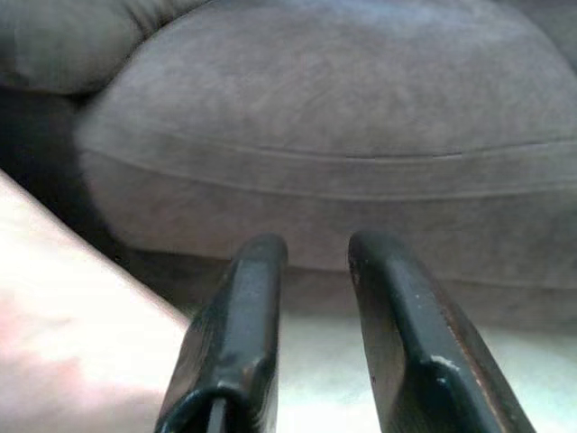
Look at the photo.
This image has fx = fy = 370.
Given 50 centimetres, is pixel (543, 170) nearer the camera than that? Yes.
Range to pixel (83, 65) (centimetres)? That's 32.4 centimetres.
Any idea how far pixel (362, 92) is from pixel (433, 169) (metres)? Estimated: 0.096 metres.
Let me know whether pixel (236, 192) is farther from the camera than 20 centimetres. Yes.
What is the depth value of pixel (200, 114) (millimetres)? Somewhere near 339 millimetres.
